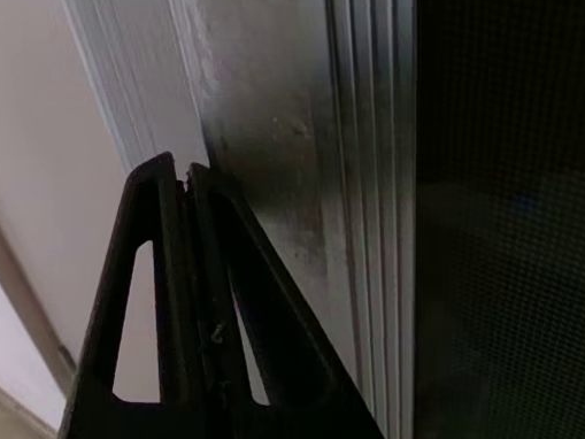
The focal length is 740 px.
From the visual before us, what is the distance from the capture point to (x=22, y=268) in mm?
959

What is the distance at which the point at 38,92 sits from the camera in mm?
597

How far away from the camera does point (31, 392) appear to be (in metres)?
1.311

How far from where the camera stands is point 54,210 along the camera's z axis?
0.754 m

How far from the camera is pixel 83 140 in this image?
608 millimetres

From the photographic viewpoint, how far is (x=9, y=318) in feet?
3.457

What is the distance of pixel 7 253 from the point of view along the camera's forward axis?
37.55 inches

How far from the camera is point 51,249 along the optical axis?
83.5cm
